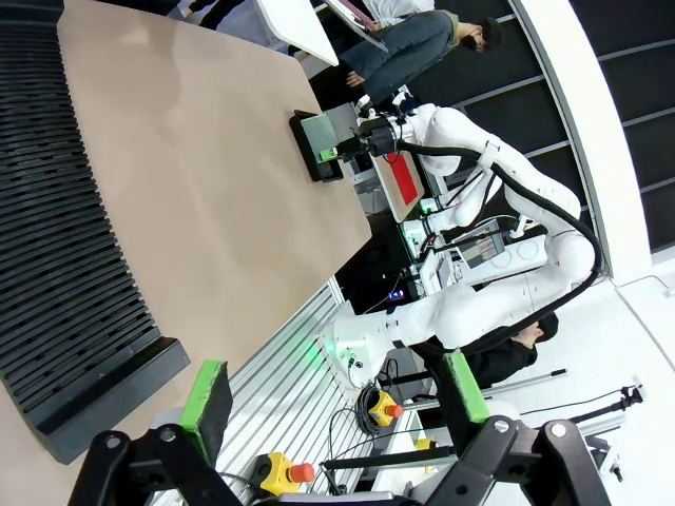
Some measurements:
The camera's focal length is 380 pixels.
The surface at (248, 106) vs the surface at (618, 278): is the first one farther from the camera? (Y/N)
N
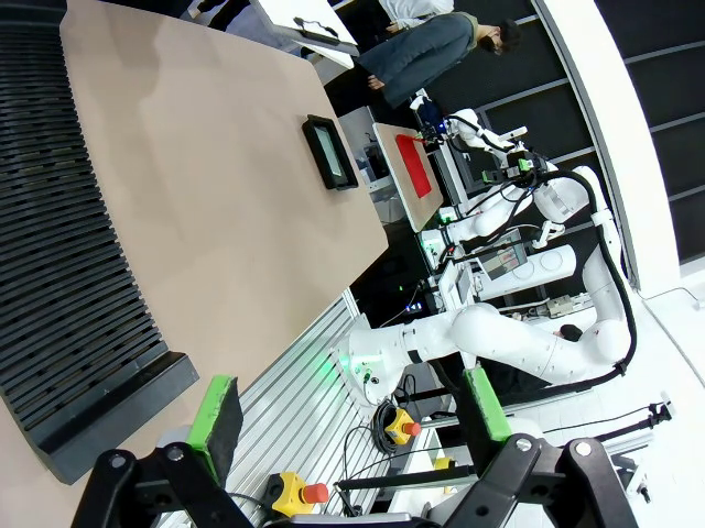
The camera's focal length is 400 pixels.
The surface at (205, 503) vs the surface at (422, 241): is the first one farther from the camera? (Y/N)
N
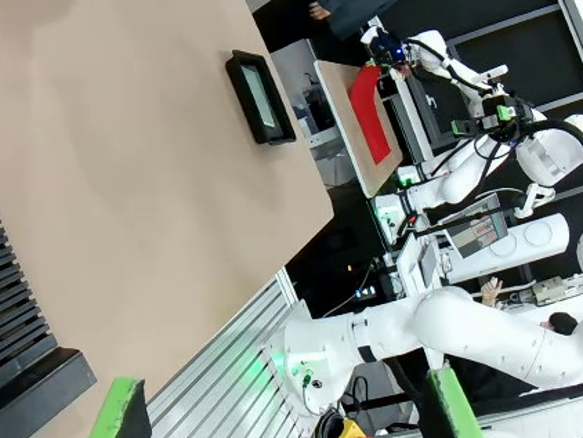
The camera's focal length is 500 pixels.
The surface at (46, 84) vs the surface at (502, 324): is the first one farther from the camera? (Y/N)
N
